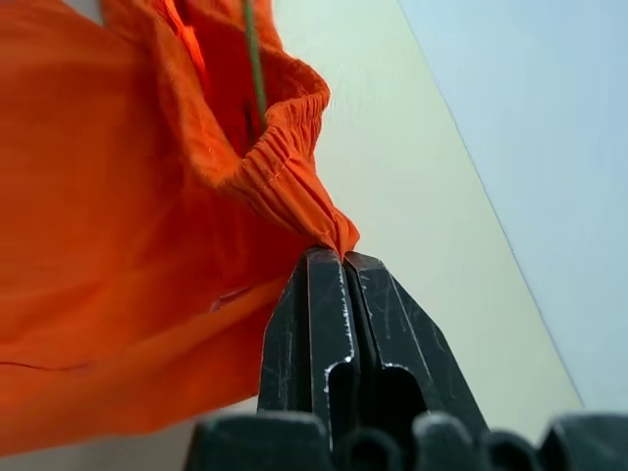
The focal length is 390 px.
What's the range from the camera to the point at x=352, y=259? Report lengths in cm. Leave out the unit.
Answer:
8.2
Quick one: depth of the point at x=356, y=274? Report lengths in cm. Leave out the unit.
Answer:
7.6
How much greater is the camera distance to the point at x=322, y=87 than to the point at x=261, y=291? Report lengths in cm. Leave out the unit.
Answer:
2.3
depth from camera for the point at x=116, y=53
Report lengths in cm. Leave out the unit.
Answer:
24.0
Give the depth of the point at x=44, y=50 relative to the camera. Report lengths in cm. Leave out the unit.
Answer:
22.1
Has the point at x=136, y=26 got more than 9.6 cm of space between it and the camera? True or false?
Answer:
true
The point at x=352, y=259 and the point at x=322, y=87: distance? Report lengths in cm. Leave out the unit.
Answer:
7.3
